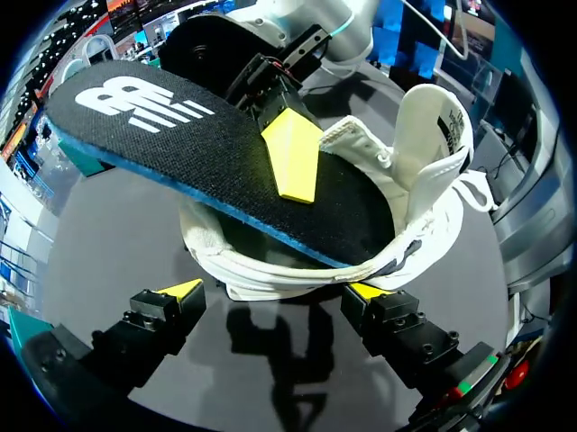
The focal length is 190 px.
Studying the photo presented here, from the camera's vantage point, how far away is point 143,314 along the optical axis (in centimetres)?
6.0

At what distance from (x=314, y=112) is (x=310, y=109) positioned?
1.5 centimetres

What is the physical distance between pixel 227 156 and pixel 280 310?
0.150 m

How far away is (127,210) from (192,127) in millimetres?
274

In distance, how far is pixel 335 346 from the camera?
14.3cm

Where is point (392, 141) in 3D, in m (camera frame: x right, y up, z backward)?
(0.194, 0.128, -0.275)

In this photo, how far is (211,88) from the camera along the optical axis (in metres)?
0.118

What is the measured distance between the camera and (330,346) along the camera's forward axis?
0.144m

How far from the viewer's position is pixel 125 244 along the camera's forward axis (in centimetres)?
20.4

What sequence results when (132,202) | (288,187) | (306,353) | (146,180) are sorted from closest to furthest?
(288,187), (306,353), (132,202), (146,180)

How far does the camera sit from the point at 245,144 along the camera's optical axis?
3.01 inches

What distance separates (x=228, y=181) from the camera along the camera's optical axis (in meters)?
0.065

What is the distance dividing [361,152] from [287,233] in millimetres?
78

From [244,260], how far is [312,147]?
0.215 feet

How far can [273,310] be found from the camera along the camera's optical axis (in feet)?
0.541

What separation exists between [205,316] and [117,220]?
8.62 inches

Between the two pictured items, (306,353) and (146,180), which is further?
(146,180)

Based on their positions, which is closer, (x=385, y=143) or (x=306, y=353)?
(x=306, y=353)

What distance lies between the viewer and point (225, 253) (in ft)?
0.312

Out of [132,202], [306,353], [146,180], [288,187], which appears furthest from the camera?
[146,180]

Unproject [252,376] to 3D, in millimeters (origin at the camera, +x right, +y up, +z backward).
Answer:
(-27, -155, -131)

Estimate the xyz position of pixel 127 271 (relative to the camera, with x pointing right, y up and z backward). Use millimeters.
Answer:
(-206, -76, -185)

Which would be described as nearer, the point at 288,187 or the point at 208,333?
the point at 288,187
